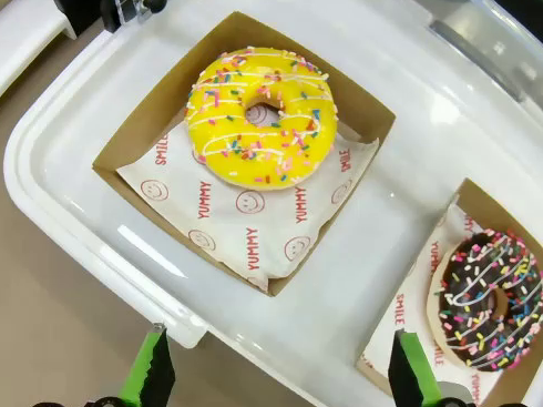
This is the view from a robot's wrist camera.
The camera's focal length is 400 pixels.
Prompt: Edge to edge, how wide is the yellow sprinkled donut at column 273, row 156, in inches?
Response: My estimate is 3.6 inches.

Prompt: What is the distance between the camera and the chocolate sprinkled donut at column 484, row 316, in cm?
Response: Depth: 21.6 centimeters.

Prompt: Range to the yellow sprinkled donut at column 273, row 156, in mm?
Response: 224 millimeters.

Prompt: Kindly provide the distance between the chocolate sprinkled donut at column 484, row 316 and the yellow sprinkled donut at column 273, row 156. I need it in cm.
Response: About 16.1 centimeters, straight-line.

